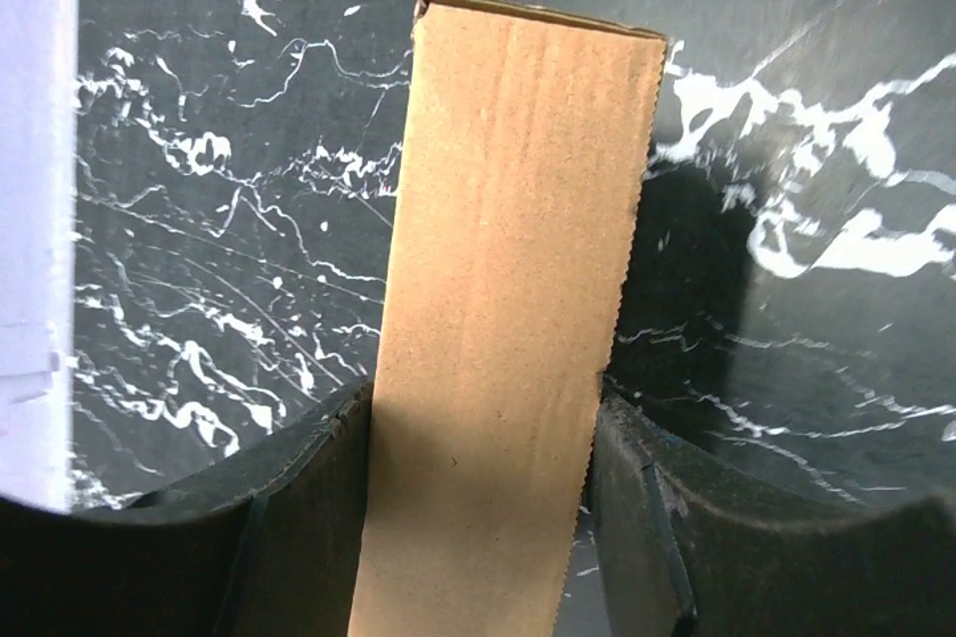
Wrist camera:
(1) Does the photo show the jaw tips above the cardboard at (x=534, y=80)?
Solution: nope
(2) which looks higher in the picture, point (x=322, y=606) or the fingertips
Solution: the fingertips
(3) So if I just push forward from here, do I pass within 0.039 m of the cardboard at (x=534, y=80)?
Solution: nope
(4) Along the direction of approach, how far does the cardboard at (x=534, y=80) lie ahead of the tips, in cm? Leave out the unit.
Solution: 2.8
